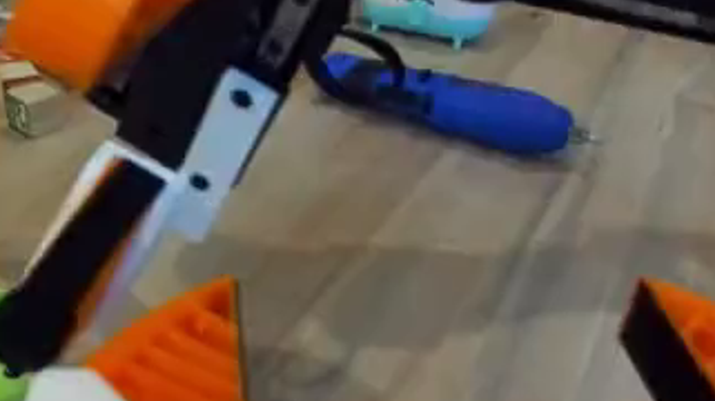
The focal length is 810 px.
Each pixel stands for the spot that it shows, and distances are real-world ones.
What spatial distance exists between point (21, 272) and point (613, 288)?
352 mm

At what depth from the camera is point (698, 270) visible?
0.536m

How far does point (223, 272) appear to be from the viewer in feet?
1.551

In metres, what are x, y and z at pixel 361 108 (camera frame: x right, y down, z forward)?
(0.002, -0.076, 0.689)

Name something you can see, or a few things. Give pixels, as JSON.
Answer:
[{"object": "orange ribbed wedge", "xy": [192, 377]}]

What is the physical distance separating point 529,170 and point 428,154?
0.242 feet

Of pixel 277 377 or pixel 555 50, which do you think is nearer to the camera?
pixel 277 377

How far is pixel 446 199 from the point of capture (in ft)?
1.888

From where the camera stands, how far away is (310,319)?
1.461 ft

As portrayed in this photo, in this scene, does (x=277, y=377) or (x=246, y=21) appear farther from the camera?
(x=277, y=377)

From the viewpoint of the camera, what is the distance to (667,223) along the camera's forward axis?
58.3cm

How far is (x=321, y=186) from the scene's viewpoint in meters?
0.571

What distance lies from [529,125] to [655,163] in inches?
4.36

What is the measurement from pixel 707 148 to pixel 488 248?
0.261m

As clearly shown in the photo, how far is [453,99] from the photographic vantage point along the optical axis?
637mm

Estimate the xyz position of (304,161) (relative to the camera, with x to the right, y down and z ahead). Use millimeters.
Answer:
(-40, -28, 599)

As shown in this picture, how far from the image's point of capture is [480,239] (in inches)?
21.20

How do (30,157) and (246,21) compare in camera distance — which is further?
(30,157)
